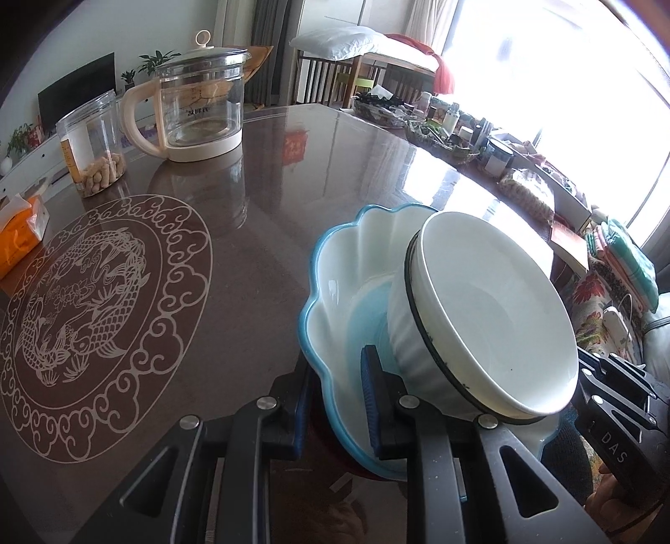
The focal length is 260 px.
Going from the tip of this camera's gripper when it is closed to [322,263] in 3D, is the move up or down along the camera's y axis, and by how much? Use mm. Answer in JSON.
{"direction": "up", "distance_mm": 46}

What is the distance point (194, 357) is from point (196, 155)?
0.32 metres

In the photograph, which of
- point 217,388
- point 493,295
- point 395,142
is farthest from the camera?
point 395,142

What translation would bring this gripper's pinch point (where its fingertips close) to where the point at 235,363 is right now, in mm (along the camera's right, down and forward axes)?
(-75, 20, 41)

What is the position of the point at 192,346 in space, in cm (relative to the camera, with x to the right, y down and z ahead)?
(-11.2, 4.5, 17.2)

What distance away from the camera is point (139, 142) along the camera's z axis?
0.846 ft

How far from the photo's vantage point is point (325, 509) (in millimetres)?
121

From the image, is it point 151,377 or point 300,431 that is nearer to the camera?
point 300,431

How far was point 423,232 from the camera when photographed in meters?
0.10

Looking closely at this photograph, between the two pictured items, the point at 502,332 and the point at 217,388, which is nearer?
the point at 502,332

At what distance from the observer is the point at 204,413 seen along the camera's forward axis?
0.14 m

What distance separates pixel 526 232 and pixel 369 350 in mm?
453

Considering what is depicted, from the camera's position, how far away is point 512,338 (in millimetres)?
122

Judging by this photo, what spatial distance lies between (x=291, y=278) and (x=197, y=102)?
0.31 m

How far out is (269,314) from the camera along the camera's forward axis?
0.659 ft

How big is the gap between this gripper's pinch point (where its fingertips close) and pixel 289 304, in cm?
9.3

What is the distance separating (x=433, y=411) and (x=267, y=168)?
0.36 meters

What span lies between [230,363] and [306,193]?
22.5 cm

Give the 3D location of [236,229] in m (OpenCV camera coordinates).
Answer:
(-0.108, -0.062, 0.252)

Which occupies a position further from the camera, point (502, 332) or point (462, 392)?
point (502, 332)

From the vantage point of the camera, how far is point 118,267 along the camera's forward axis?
0.20 metres

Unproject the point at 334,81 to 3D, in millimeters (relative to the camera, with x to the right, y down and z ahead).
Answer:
(-40, -1726, 1644)

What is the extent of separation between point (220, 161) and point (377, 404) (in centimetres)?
39.8

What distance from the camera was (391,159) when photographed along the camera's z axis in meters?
0.42

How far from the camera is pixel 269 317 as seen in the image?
0.20m

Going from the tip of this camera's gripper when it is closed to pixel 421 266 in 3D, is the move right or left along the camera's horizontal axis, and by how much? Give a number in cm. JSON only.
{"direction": "right", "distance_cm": 2.8}

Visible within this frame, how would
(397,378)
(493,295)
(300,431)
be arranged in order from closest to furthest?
(300,431) → (397,378) → (493,295)
